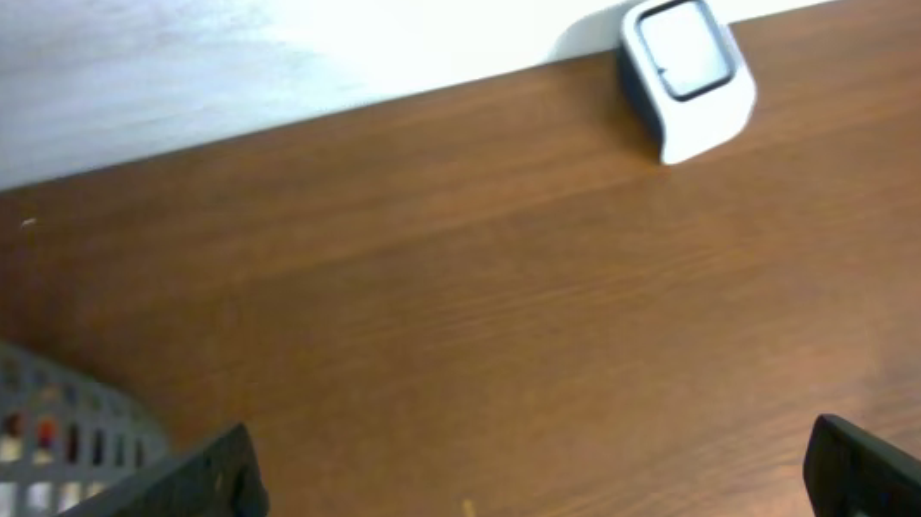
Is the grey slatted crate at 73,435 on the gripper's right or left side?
left
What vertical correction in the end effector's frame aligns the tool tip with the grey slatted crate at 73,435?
down: 0.157 metres
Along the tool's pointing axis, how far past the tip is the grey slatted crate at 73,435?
0.163 metres
